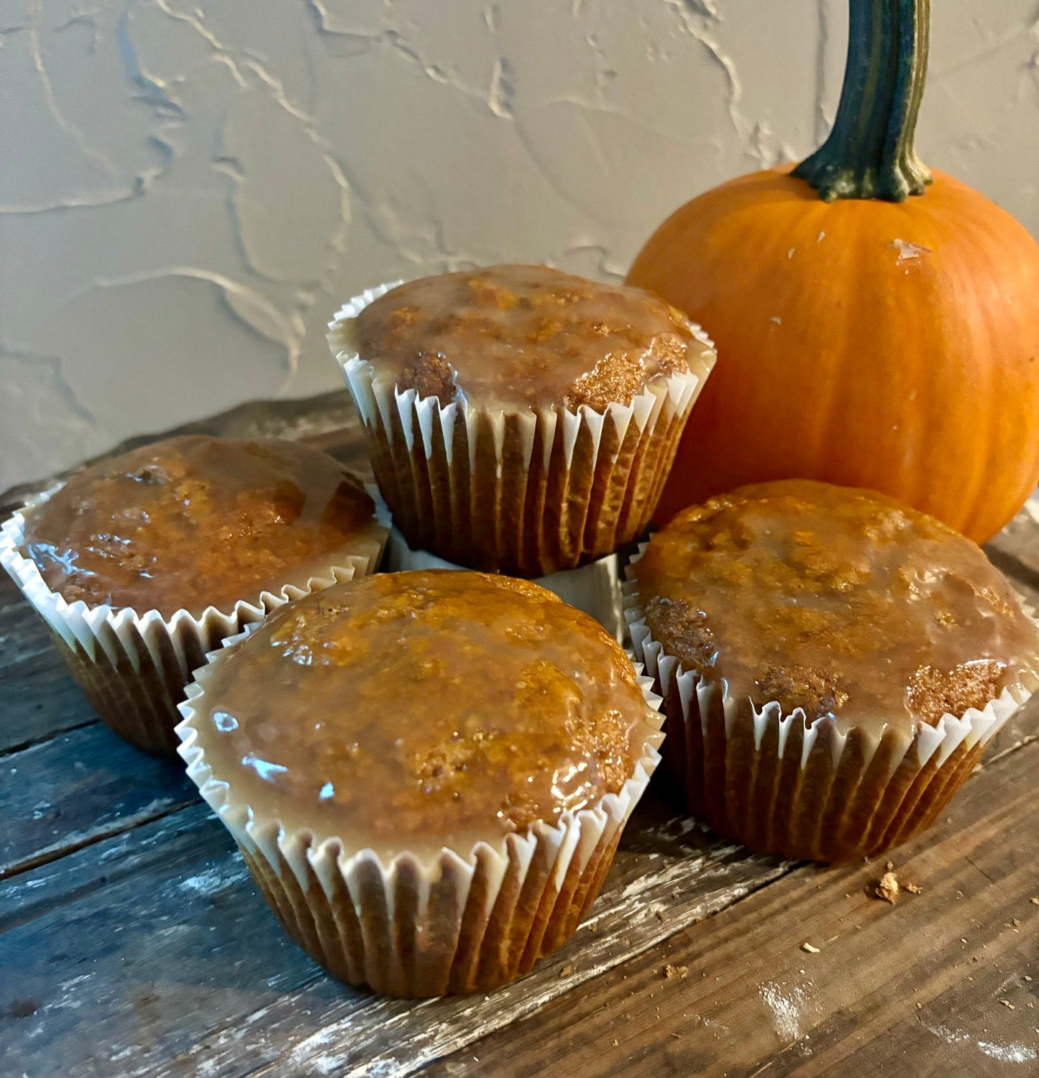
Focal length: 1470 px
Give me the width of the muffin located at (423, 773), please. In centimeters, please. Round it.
7 centimeters
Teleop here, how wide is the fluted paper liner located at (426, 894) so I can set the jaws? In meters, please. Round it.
0.06 meters
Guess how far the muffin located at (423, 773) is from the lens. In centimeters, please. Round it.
22 centimeters
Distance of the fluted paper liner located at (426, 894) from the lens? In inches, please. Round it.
9 inches
